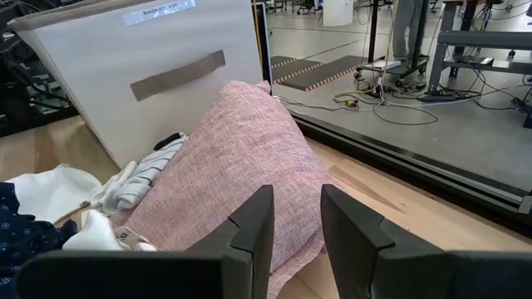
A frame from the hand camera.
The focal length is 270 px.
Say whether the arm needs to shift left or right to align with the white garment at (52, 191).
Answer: Left
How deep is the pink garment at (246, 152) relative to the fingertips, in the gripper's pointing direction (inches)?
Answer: 4.6 inches
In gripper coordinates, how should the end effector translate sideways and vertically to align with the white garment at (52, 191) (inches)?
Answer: Left by 11.5 inches, down by 4.6 inches
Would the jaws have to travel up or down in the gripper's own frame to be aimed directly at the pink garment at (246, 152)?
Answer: Down
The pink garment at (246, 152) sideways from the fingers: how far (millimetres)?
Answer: Left by 29 millimetres
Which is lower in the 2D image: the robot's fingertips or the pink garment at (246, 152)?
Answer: The robot's fingertips
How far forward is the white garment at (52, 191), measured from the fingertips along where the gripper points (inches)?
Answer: 8.3 inches
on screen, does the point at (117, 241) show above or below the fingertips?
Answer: Below
